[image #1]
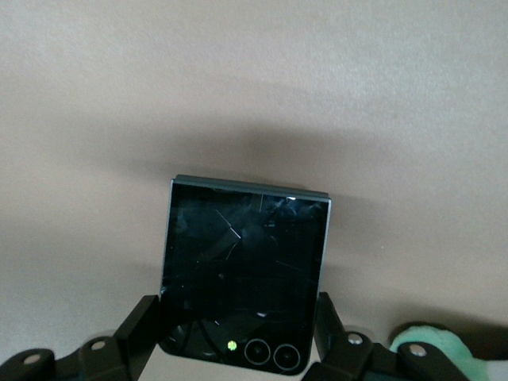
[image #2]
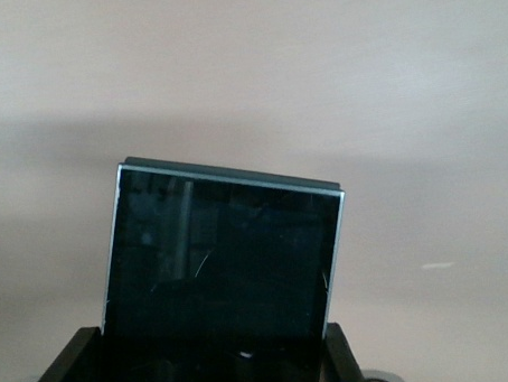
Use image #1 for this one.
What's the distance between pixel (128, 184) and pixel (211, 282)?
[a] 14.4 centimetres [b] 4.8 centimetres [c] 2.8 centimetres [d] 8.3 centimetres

d

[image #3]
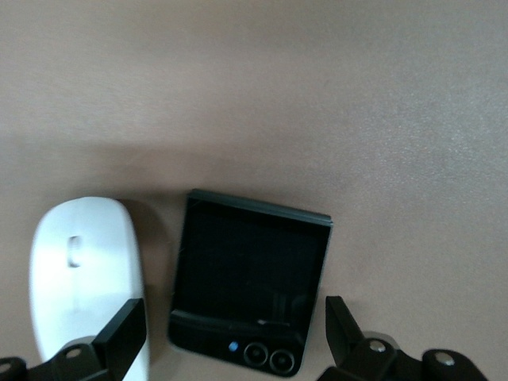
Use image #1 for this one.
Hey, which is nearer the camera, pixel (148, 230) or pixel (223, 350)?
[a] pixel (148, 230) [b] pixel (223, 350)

b

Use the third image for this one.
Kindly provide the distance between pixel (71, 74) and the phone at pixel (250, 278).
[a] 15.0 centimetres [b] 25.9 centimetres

a

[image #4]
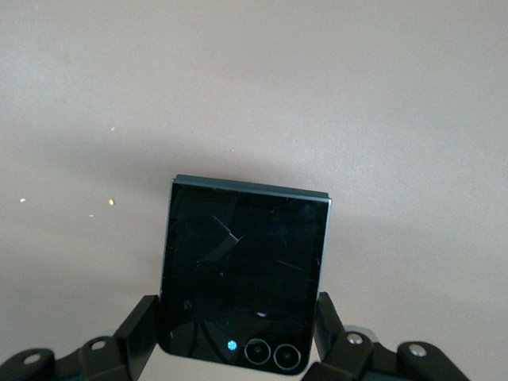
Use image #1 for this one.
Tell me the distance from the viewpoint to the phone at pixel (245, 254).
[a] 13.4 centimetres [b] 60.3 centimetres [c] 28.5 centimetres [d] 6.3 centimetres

a

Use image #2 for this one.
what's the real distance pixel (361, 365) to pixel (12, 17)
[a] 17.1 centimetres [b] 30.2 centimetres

b

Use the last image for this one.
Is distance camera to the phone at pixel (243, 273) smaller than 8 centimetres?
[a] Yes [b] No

b

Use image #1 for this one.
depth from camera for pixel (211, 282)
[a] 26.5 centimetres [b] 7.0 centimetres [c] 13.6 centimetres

c

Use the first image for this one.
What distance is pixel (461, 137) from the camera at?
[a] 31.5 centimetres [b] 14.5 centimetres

b

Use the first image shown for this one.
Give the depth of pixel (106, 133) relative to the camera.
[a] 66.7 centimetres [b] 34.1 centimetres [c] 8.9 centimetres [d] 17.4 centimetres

d

